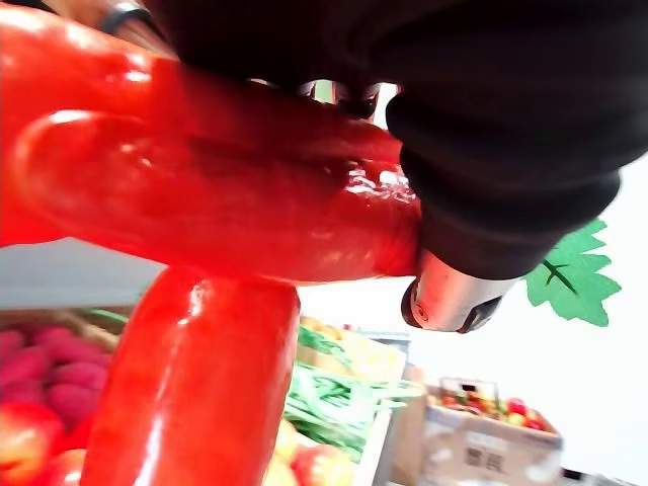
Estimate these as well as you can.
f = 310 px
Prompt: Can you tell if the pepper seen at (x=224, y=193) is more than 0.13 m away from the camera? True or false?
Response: false

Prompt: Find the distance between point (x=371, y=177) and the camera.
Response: It's 8.7 cm away.

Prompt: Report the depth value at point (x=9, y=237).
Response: Depth: 6.8 cm.

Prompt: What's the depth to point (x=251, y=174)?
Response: 7.2 cm or so.

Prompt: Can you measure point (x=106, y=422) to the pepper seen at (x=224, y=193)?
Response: Best guess: 6.8 cm.

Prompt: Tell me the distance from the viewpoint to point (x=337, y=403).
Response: I'd estimate 34.0 cm.

